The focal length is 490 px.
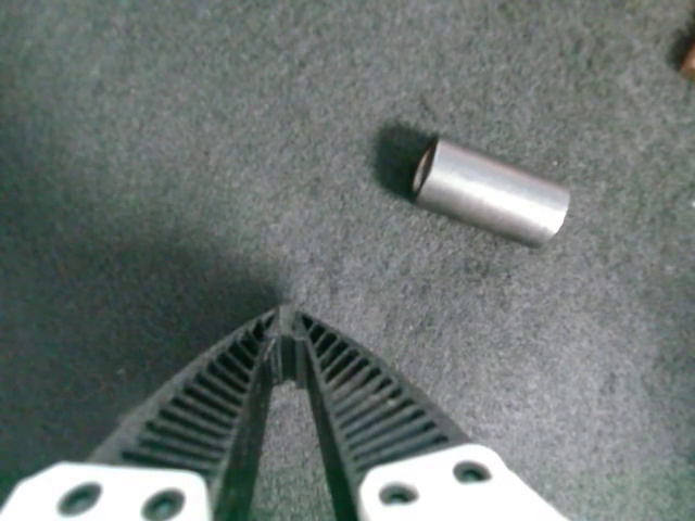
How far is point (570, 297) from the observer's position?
132 millimetres

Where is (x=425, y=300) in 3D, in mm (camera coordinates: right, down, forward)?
(23, 13, 130)

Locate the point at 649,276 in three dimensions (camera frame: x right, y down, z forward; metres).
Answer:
(0.084, 0.006, 0.132)

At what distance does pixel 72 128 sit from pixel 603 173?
13.6 cm

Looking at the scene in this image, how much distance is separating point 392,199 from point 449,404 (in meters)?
0.06

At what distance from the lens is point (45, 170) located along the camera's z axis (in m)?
0.12

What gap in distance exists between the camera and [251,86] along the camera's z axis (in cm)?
12.5

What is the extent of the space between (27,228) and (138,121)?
0.04 m

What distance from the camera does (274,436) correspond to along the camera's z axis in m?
0.13

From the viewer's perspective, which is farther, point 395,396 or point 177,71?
point 177,71

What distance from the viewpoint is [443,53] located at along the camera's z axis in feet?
0.42

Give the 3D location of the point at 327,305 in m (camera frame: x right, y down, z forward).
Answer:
(-0.002, 0.014, 0.128)

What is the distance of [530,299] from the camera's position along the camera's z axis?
131mm

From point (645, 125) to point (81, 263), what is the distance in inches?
5.90

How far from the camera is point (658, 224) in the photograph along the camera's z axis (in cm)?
13.2

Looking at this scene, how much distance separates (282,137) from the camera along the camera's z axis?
0.13 meters

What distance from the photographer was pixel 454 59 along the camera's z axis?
127 millimetres

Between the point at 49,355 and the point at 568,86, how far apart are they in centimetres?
15.0

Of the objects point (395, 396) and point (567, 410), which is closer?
point (395, 396)

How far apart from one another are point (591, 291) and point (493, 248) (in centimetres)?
2.9
